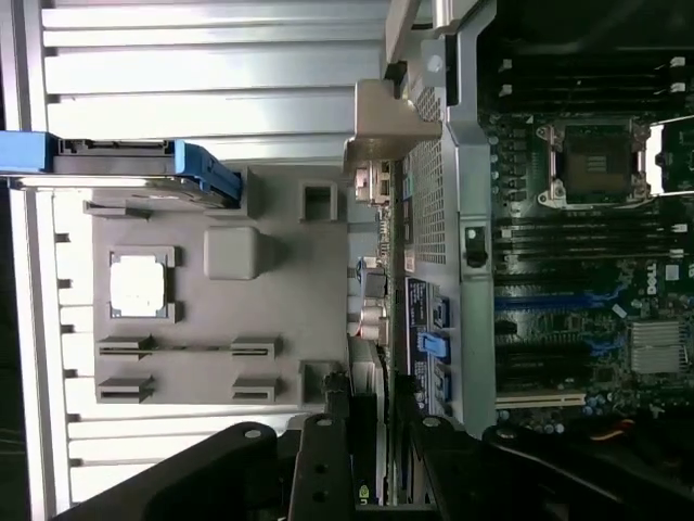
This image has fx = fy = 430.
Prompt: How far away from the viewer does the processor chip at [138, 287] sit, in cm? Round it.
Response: 35cm.

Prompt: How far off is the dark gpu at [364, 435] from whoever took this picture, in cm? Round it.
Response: 13cm.

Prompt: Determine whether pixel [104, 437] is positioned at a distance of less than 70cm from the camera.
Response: Yes.

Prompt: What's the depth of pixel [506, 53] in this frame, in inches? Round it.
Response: 13in.

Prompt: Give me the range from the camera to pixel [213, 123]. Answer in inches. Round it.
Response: 14in.

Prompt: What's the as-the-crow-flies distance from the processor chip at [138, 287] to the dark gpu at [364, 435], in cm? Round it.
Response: 28cm.

